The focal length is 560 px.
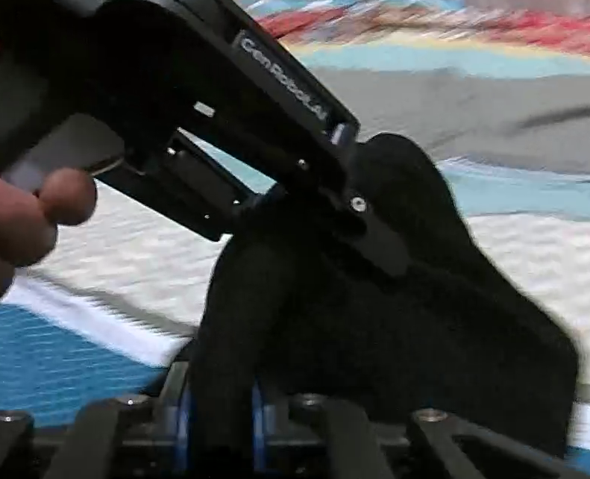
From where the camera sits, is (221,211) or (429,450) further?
(221,211)

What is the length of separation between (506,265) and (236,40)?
1.200 feet

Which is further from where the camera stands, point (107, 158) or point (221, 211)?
point (221, 211)

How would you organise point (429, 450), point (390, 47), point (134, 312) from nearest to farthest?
1. point (429, 450)
2. point (134, 312)
3. point (390, 47)

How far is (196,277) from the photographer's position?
1.631 ft

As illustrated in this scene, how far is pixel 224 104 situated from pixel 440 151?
0.555m

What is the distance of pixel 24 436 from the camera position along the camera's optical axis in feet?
0.245

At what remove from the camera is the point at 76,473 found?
65 mm

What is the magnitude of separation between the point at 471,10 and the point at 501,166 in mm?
598

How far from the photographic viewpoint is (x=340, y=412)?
9.1 cm

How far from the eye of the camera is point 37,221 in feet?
0.523

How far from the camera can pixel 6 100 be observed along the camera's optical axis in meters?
0.156

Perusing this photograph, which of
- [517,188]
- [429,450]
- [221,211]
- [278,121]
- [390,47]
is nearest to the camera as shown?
[429,450]

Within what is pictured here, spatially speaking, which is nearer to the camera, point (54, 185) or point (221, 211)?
point (54, 185)

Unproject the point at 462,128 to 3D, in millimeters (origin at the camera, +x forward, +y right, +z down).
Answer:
(690, 218, -142)

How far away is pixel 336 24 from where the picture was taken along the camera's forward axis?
118.2 centimetres

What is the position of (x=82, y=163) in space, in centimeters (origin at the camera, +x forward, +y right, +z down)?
(17.0, -6.8, -2.5)

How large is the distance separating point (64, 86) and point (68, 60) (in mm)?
11

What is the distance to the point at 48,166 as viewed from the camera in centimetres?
16.4

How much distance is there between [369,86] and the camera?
2.663ft

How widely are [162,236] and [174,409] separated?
19.51 inches

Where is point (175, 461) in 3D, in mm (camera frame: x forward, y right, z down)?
(86, -19, 37)

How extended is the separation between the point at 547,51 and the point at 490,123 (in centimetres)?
20.7
